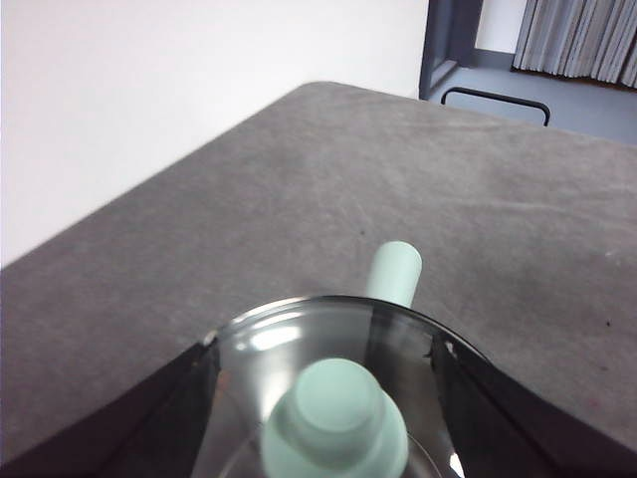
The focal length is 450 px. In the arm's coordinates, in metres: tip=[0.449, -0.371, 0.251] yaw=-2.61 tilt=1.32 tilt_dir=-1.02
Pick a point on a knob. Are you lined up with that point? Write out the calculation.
Knob: at (335, 415)
Where the gripper would land, going straight down: (336, 414)
Error right in the image ≈ -0.001 m
Error up in the image ≈ -0.001 m
Image right, in the arm's axes = (cos(yaw), sin(yaw)) = (cos(-2.61), sin(-2.61)) = (-0.862, -0.507)
Image up, in the arm's axes = (-sin(yaw), cos(yaw)) = (0.507, -0.862)
Move = error right · image right + error up · image up = -0.001 · (-0.862, -0.507) + (-0.001) · (0.507, -0.862) = (0.000, 0.001) m
New position = tip + move = (0.449, -0.371) + (0.000, 0.001) = (0.449, -0.370) m
Length of the move = √(0.000² + 0.001²) = 0.001 m
Lined up (within 0.02 m)? 0.001 < 0.02, so yes
